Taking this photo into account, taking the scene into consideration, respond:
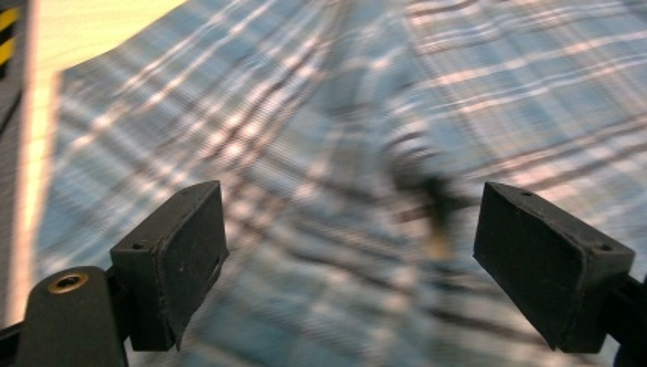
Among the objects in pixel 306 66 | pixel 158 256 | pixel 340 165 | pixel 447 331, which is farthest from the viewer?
pixel 306 66

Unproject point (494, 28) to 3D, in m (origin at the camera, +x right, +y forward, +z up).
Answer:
(0.104, 0.201, 0.095)

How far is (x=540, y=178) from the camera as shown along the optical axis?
143 mm

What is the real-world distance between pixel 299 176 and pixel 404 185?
1.72 inches

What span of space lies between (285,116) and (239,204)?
49mm

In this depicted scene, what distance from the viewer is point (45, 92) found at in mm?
149

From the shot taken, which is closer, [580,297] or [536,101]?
[580,297]

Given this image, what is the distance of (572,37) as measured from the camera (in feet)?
0.671

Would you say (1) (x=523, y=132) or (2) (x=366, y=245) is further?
(1) (x=523, y=132)

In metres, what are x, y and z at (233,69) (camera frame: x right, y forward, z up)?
(-0.046, 0.168, 0.058)

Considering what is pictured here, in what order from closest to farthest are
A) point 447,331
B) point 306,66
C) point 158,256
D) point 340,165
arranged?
point 158,256
point 447,331
point 340,165
point 306,66

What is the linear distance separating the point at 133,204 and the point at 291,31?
4.96 inches

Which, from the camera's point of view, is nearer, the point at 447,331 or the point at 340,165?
the point at 447,331

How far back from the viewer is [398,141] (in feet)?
0.468

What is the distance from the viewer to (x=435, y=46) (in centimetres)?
18.8

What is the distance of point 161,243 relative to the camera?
0.065 m

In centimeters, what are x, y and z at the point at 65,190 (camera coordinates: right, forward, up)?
(-9.8, 12.5, -0.3)

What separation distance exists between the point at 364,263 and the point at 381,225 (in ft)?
0.053

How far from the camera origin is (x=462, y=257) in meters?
0.122

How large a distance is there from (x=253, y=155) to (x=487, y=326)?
111mm

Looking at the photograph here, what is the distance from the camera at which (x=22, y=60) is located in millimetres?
156

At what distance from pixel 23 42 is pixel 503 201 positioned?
22.2 cm

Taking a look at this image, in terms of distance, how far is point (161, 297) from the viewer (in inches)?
2.55
